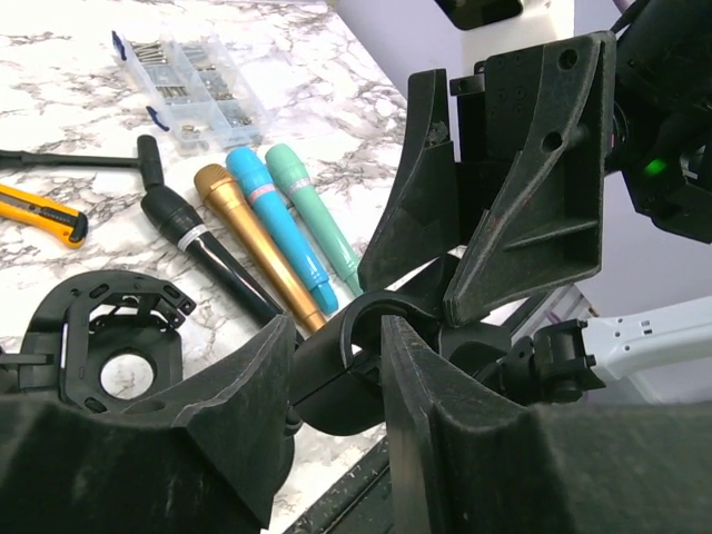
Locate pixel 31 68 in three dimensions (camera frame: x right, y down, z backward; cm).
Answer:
(-38.2, -23.8, -50.3)

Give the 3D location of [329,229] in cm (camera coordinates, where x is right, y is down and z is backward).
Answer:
(-3.8, -5.5, -56.6)

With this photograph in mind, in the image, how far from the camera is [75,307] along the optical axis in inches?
8.92

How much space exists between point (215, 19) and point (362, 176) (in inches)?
13.86

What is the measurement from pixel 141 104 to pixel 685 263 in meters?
0.833

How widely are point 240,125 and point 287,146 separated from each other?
0.259 feet

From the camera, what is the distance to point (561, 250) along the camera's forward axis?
0.202 meters

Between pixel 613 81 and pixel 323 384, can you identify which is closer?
pixel 323 384

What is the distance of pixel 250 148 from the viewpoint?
23.83 inches

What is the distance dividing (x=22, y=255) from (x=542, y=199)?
454 mm

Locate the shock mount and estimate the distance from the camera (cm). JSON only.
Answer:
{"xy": [106, 345], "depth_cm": 27.1}

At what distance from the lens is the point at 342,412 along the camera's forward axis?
15.7 centimetres

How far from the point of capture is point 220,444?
0.229ft

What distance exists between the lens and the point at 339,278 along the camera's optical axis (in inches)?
22.61

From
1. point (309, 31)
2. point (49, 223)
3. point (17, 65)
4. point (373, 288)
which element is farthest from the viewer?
point (309, 31)

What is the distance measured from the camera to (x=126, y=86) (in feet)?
1.821

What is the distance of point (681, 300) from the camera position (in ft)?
2.330

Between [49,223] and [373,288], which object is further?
[49,223]
